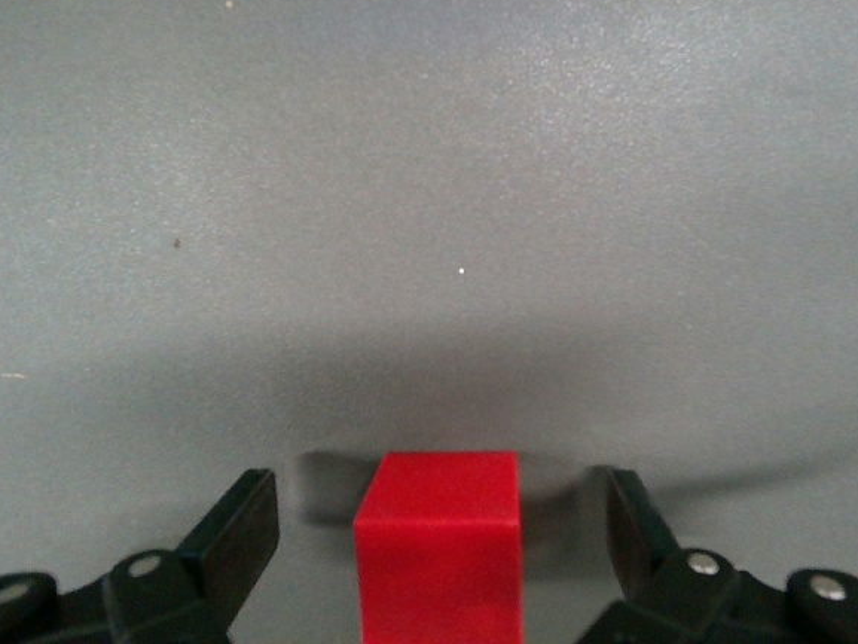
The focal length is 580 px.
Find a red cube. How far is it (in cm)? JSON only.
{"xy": [439, 513], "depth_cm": 11.9}
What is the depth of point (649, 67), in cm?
14.0
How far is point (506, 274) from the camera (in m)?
0.146
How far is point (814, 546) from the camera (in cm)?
15.1
